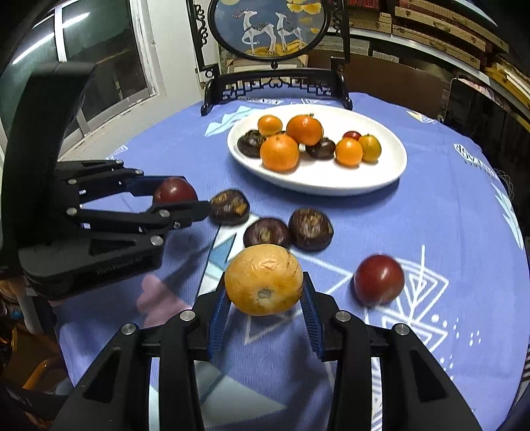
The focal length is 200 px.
Let's figure out how wide the yellow-orange fruit at (264, 279) is.
a: 41 millimetres
b: 59 millimetres
Answer: a
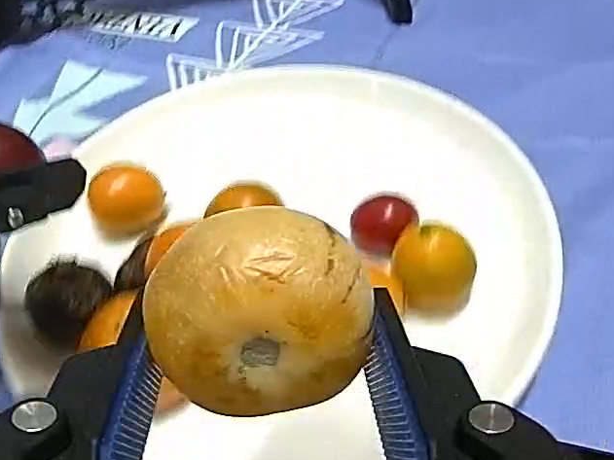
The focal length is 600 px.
Let's figure out how wide the yellow-brown pear at (260, 308) is.
a: 41 millimetres
b: 23 millimetres
c: 128 millimetres
d: 72 millimetres
Answer: a
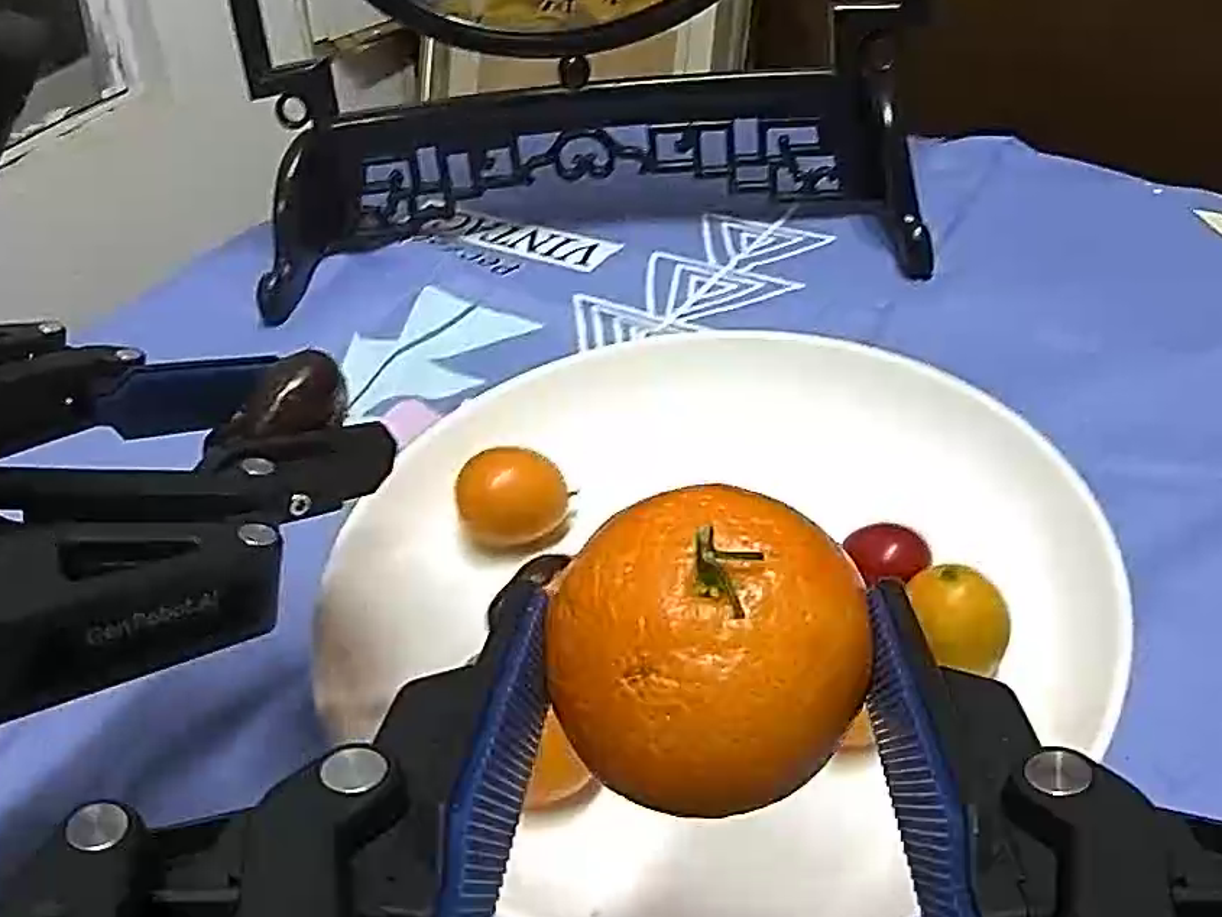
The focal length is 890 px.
Let's figure out how wide the bumpy orange at (707, 647) is.
a: 40 millimetres
b: 20 millimetres
c: 5 millimetres
d: 11 millimetres
Answer: a
